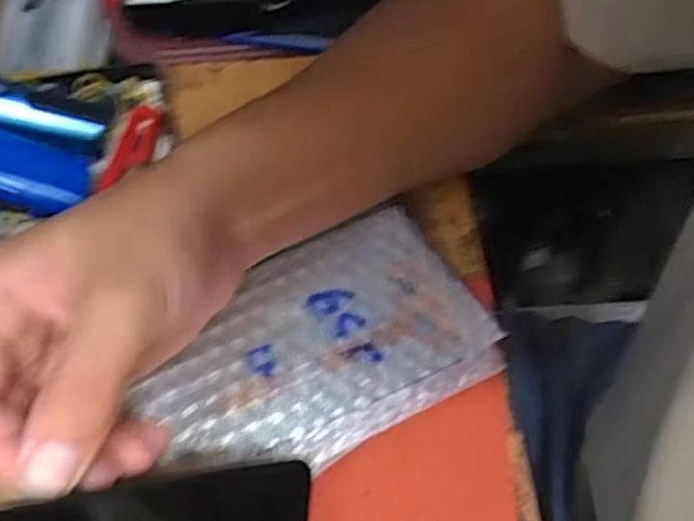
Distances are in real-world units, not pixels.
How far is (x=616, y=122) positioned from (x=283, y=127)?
37.0 centimetres

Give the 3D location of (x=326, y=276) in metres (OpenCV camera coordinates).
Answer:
(-0.010, 0.008, 0.340)

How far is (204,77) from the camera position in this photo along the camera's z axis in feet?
1.39

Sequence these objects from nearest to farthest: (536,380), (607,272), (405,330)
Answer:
(405,330) < (536,380) < (607,272)

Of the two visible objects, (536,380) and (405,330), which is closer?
(405,330)

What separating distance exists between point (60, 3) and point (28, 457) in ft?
1.49

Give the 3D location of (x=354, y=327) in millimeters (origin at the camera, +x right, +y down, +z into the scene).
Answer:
(2, 30, 330)

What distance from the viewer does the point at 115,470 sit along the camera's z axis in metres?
0.23

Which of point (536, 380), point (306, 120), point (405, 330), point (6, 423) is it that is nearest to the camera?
point (6, 423)

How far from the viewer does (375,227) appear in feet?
1.17

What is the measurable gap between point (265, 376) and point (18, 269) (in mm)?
122

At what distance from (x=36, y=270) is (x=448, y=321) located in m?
0.19

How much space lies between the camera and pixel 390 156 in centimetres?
33.4

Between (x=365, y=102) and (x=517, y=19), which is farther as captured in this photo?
(x=517, y=19)

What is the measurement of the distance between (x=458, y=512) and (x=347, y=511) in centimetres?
4.9

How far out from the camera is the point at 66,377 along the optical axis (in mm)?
207

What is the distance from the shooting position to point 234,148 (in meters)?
0.28

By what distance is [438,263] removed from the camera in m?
0.36

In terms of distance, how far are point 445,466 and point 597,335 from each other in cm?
28.1

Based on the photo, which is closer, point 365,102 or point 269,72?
point 365,102

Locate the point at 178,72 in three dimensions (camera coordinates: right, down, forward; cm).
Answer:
(-9.8, -10.9, 42.0)

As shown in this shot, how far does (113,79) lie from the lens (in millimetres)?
401

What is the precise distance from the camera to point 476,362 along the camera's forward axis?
335 mm
